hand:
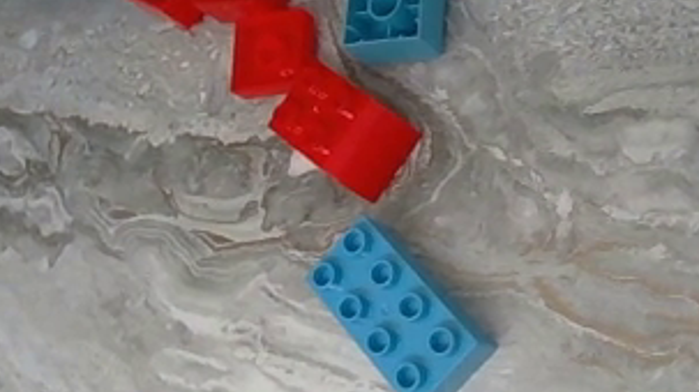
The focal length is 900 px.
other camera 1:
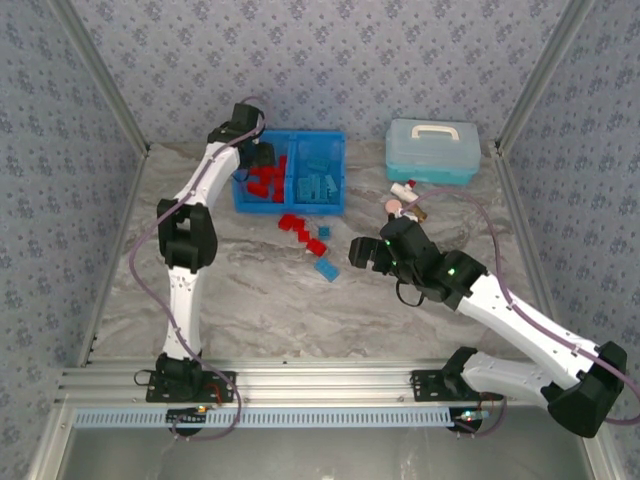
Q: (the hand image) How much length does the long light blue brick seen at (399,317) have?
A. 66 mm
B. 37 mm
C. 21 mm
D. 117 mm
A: A.
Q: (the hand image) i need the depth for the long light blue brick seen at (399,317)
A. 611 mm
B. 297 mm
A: B.
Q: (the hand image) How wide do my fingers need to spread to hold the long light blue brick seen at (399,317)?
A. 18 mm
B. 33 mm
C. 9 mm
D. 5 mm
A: B.
